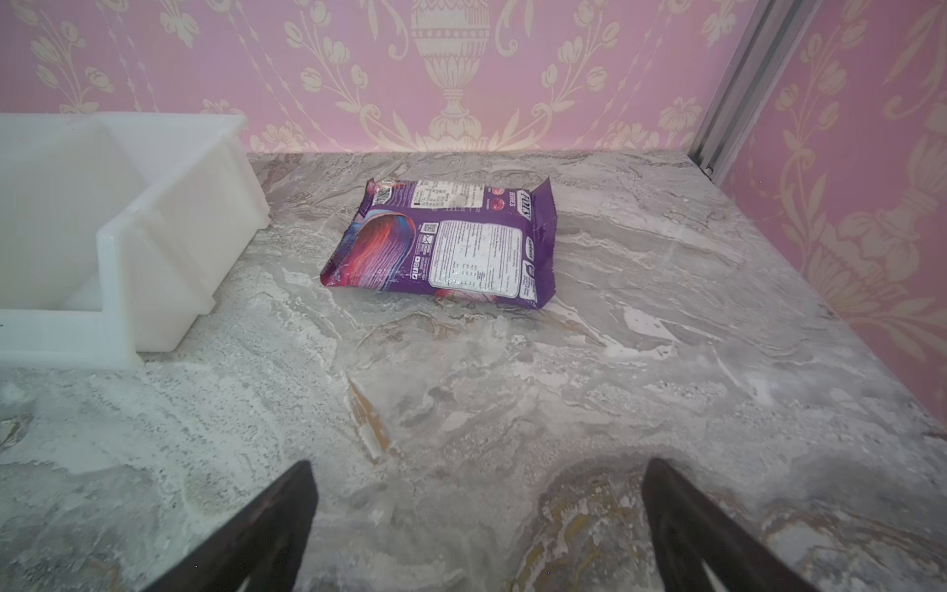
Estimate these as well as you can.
Q: Looking down from my wrist, is the purple snack packet off to my left? Reply YES or NO.
A: YES
Q: Up or down, and how much, to bring the fingers in line with the purple snack packet in the wrist camera picture?
A: Just 9 millimeters up.
Q: How far in front of the tool tip does the purple snack packet sit along the tool axis, ignoring sideways offset?
A: Something like 171 millimeters.
